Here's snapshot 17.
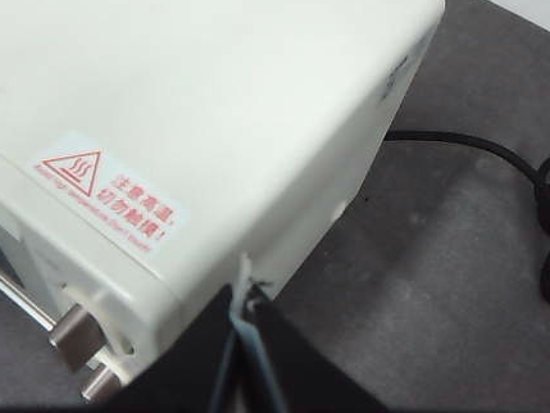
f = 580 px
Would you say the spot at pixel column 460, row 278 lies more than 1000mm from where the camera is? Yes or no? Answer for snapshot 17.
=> no
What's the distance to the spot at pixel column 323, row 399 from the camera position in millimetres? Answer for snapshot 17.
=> roughly 83mm
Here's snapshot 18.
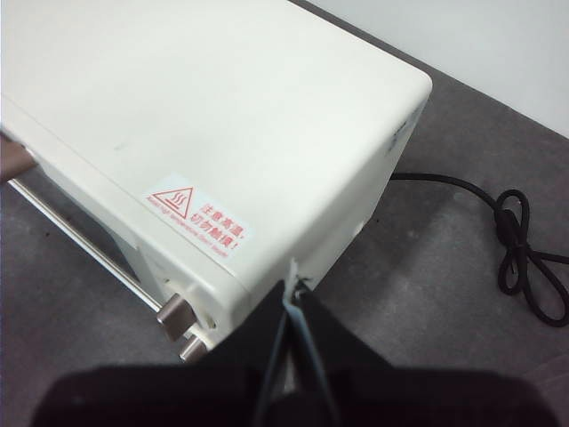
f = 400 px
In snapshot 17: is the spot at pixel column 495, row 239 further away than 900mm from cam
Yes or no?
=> no
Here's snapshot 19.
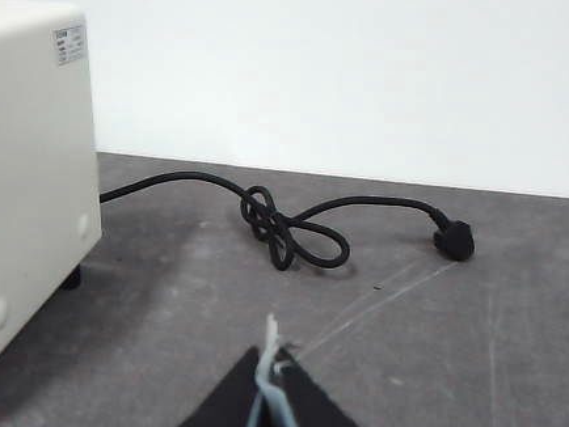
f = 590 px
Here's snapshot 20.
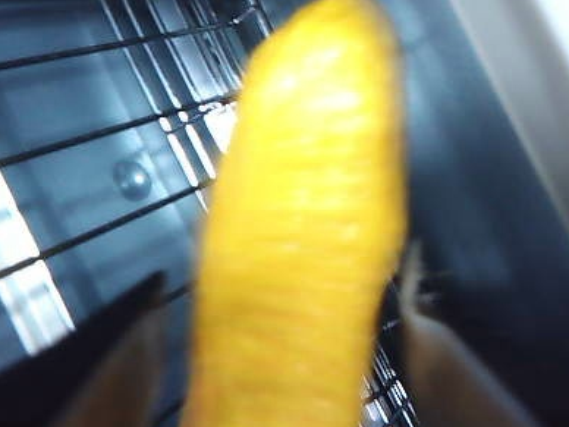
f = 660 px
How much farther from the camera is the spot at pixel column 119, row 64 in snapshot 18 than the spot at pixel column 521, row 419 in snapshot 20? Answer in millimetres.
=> 155mm
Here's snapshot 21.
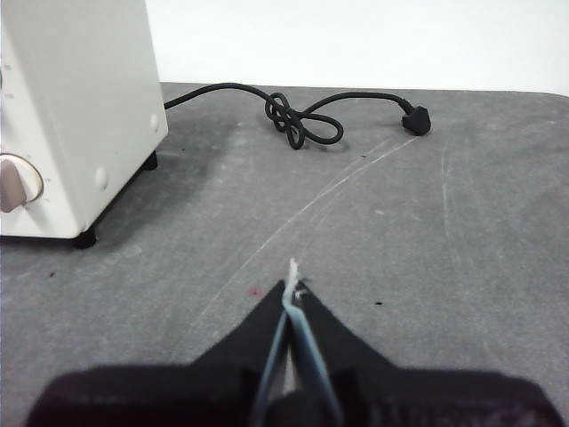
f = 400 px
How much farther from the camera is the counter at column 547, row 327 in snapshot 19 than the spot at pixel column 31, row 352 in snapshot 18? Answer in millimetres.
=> 117mm
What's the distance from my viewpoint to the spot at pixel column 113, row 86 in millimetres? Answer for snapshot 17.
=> roughly 210mm
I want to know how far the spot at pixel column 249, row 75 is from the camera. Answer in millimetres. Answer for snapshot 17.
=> roughly 221mm
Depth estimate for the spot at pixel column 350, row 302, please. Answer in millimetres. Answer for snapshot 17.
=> roughly 405mm
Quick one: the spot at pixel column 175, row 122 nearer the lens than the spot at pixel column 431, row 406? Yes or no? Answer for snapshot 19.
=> no
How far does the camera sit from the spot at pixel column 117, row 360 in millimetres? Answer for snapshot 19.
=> roughly 379mm
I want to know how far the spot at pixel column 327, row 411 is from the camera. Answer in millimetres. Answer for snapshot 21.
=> roughly 75mm
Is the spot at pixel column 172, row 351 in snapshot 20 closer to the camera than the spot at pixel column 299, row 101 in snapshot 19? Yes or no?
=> yes
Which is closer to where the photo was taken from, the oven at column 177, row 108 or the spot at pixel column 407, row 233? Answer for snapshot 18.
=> the oven at column 177, row 108
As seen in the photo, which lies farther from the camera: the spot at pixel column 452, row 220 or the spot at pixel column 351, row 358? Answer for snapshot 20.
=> the spot at pixel column 452, row 220
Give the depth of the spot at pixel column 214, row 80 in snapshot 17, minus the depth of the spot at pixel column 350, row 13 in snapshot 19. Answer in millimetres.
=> -469mm
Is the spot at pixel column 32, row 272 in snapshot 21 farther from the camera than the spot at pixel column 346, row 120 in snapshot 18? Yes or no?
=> yes
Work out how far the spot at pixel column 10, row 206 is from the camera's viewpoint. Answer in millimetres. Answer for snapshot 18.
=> roughly 411mm
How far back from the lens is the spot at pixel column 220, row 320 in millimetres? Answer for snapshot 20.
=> roughly 119mm
